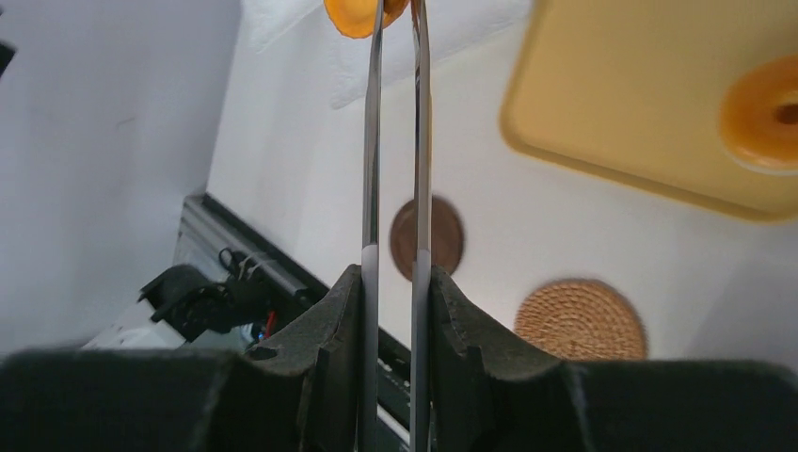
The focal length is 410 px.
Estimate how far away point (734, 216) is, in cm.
25.8
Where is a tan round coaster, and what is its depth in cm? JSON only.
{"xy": [577, 320], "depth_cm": 31.7}
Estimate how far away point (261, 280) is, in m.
0.584
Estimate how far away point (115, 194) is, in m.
0.675
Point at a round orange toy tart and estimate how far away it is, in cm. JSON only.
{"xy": [760, 103], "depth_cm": 22.9}
